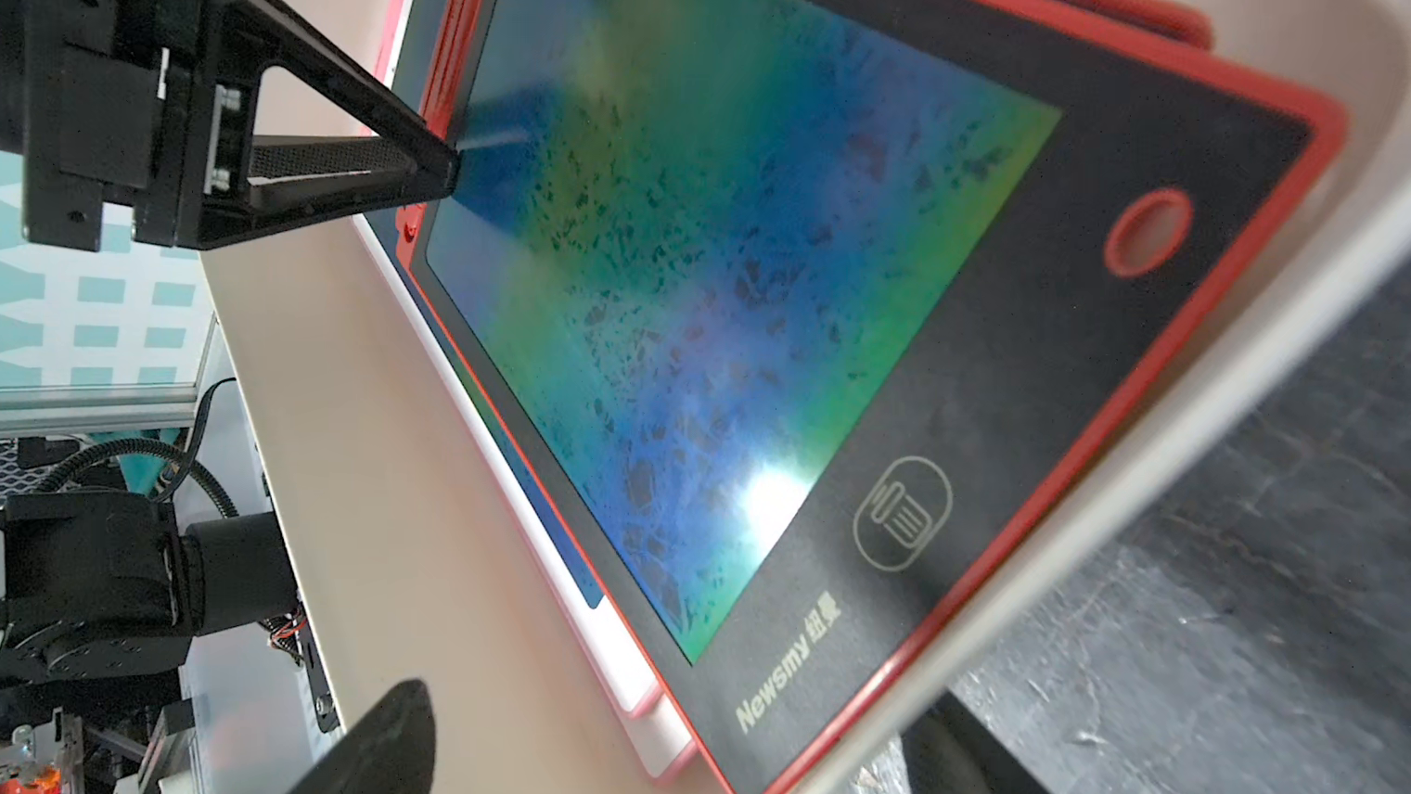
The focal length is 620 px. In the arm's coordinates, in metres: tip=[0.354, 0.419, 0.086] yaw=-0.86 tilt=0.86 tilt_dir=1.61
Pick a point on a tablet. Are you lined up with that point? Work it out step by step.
Tablet: pixel (854, 213)
Spot straight below the gripper: (790, 665)
Gap right in the image ≈ 0.015 m
Gap up in the image ≈ 0.078 m
Image right, in the arm's axes = (cos(yaw), sin(yaw)) = (cos(-0.86), sin(-0.86)) = (0.652, -0.758)
Image up, in the arm's axes = (-sin(yaw), cos(yaw)) = (0.758, 0.652)
Move = gap right · image right + gap up · image up = 0.015 · (0.652, -0.758) + 0.078 · (0.758, 0.652) = (0.069, 0.039) m
Goal = tip + move = (0.354, 0.419) + (0.069, 0.039) = (0.423, 0.458) m
Length of the move = √(0.069² + 0.039²) = 0.079 m
Lined up (within 0.02 m)? 0.079 ≥ 0.02, so no
